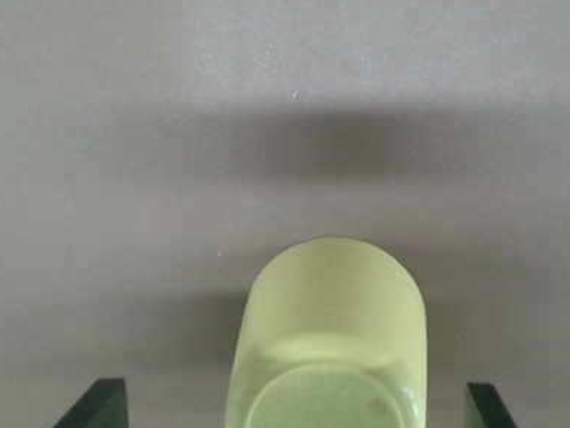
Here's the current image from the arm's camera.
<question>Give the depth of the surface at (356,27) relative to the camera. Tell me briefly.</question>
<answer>Its depth is about 219 millimetres.</answer>
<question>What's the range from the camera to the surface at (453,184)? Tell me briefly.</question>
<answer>Depth: 225 millimetres.</answer>
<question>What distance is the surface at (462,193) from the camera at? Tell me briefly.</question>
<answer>Maybe 225 millimetres.</answer>
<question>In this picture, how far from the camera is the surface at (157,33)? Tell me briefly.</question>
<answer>Close to 229 millimetres.</answer>
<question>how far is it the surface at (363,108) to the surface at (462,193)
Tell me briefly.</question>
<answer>roughly 52 millimetres</answer>
